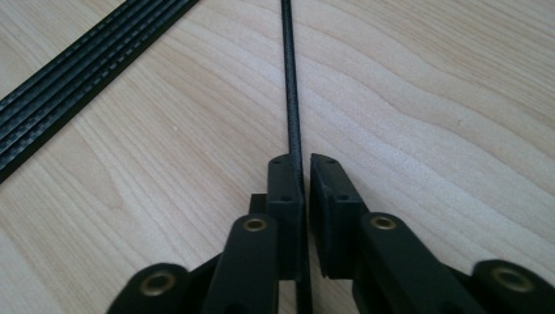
**Depth to the thin black rod at [289, 79], please. [cm] Digits only.**
12.5

**Give me the range from the camera to the surface at [88, 148]. [cm] Digits only.**
12.2

**What's farther from the viewpoint: the surface at [524, 279] or the surface at [20, 84]?**
surface at [20, 84]

**Depth of the surface at [293, 25] from the viewer (cm)? Digits only.**
13.5

